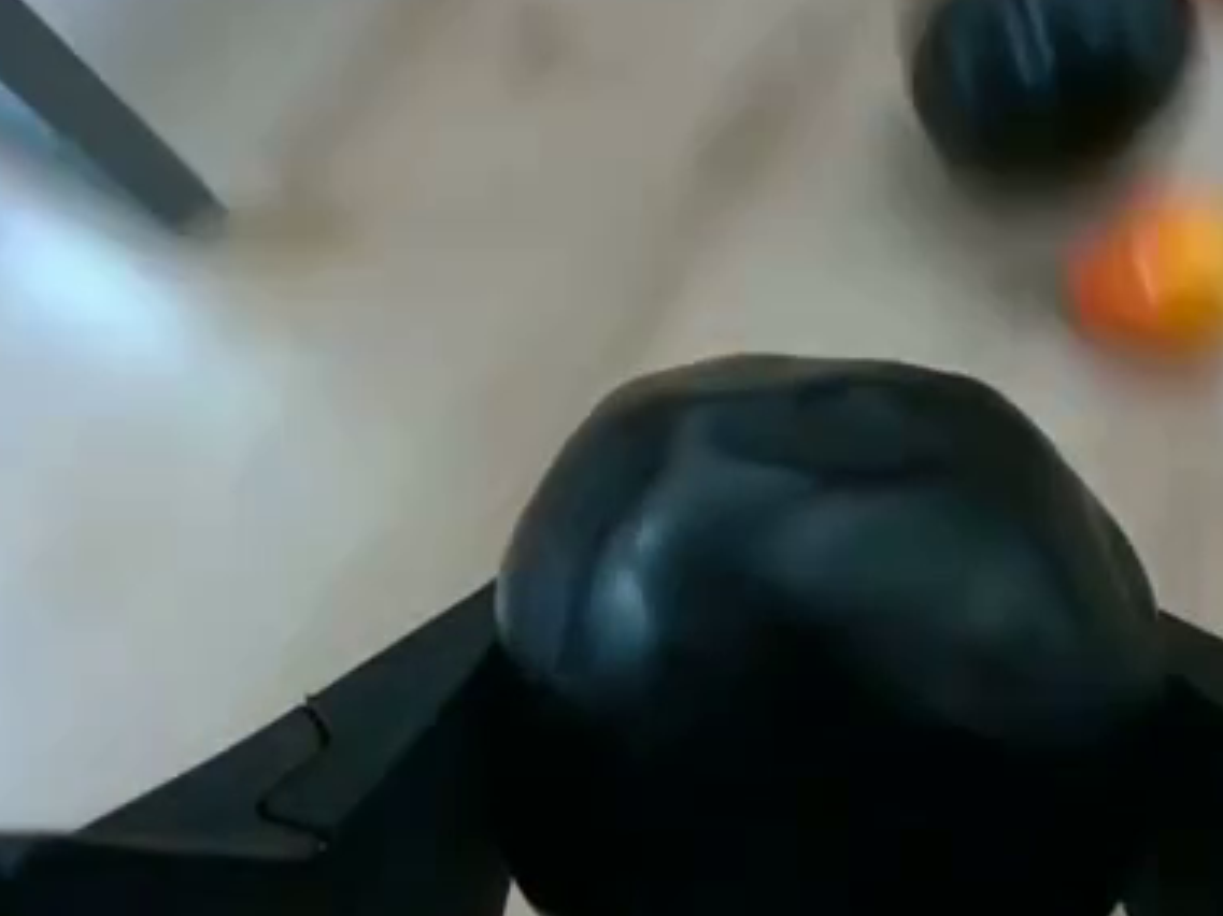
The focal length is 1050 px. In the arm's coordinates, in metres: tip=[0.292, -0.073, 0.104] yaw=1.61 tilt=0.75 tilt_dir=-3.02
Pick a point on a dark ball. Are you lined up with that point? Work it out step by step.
Dark ball: at (814, 669)
Going straight down, the gripper lands at: (799, 621)
Error right in the picture ≈ 0.001 m
Error up in the picture ≈ -0.011 m
Picture right, in the arm's axes = (cos(yaw), sin(yaw)) = (cos(1.61), sin(1.61)) = (-0.039, 0.999)
Picture up, in the arm's axes = (-sin(yaw), cos(yaw)) = (-0.999, -0.039)
Move = error right · picture right + error up · picture up = 0.001 · (-0.039, 0.999) + (-0.011) · (-0.999, -0.039) = (0.011, 0.001) m
Target = tip + move = (0.292, -0.073) + (0.011, 0.001) = (0.303, -0.072) m
Distance to move = √(0.011² + 0.001²) = 0.011 m
Lined up (within 0.02 m)? 0.011 < 0.02, so yes
